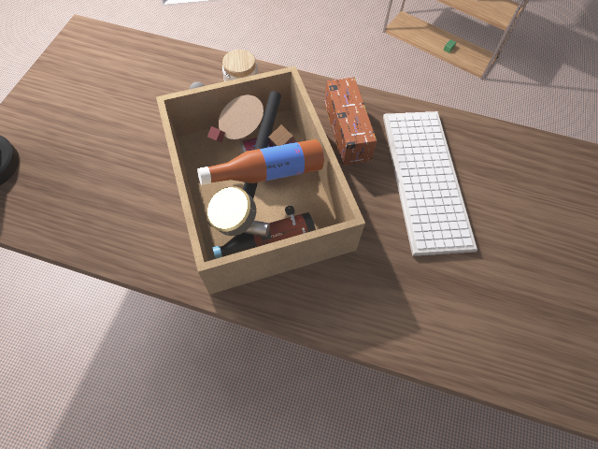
Input: Please compute the straight-line distance between the can at (x=231, y=210) and the surface at (x=504, y=163).
1: 173cm 2: 105cm 3: 63cm
Output: 3
Input: What depth does the camera see the keyboard at (x=428, y=185) at?
1: 94cm 2: 168cm
Output: 1
Input: From the camera, how far is the block at (x=281, y=137)?
1: 253cm 2: 124cm 3: 86cm 4: 177cm
Output: 3
